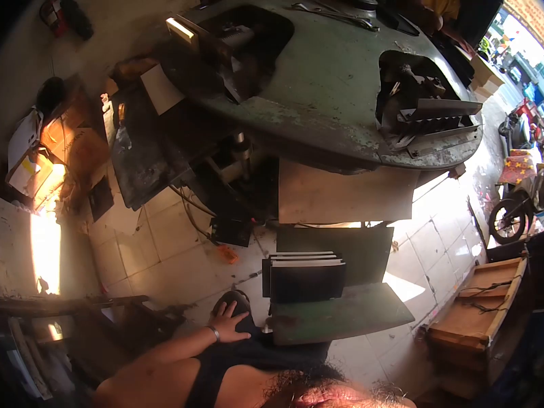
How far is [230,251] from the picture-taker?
1088 millimetres

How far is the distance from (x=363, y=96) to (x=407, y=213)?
0.438 metres

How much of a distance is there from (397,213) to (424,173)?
163mm

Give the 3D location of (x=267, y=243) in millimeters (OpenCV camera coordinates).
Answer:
(-24, 216, 1138)

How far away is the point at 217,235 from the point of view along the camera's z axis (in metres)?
1.120

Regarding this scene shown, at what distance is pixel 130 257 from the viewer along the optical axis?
103.2 cm

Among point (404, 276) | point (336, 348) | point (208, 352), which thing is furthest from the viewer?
point (404, 276)

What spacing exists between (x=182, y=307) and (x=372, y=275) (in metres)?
0.954

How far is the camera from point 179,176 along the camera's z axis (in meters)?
0.380

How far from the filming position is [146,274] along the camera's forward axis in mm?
1022

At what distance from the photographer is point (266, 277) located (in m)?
0.643

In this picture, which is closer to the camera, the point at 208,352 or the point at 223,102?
the point at 223,102

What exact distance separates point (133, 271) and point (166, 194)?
0.514 m

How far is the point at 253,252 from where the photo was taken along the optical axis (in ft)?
3.648

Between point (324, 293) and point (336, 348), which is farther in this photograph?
point (336, 348)

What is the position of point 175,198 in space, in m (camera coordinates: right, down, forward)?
(-0.575, -0.034, 1.160)

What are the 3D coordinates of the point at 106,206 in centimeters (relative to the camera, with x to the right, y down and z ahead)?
(-111.5, 1.5, 109.0)

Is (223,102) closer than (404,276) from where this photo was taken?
Yes

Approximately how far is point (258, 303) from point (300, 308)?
0.481 m

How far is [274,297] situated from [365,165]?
51.3 centimetres

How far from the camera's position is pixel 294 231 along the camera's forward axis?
681mm

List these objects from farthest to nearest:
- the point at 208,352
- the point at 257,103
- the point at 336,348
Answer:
the point at 336,348, the point at 208,352, the point at 257,103

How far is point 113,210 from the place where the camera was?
1.085 meters
